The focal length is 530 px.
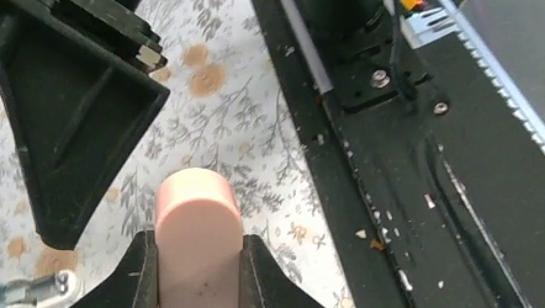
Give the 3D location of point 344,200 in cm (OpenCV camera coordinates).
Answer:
(5.3, 3.5, 40.7)

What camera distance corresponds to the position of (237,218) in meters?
0.128

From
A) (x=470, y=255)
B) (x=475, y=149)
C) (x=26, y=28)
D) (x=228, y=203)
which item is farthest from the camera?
(x=475, y=149)

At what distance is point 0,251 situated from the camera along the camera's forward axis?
0.475 meters

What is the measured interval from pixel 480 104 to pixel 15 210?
0.425 m

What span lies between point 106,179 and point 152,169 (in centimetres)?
26.6

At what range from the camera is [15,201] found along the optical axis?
50.5 cm

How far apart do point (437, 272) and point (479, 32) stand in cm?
20.5

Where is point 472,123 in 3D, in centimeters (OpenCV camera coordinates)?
(14.3, -2.1, 40.1)

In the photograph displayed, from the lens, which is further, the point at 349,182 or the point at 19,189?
the point at 19,189

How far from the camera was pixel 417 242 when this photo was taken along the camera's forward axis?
36.8 cm

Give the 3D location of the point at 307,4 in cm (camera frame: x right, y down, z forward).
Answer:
(2.8, -12.6, 45.8)

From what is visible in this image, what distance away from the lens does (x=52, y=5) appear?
7.29 inches

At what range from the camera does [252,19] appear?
0.543 m

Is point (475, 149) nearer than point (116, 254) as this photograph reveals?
Yes

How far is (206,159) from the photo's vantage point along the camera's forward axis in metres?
0.462

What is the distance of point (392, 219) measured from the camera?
0.382 m

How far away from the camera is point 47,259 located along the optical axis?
0.453 meters

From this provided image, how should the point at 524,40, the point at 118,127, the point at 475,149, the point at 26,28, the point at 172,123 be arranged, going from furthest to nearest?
the point at 172,123, the point at 524,40, the point at 475,149, the point at 118,127, the point at 26,28

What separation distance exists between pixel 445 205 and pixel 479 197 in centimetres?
2.1

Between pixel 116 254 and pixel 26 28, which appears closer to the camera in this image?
pixel 26 28

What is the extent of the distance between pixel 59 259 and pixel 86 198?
0.277 metres

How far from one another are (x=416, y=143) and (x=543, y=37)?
5.01 inches
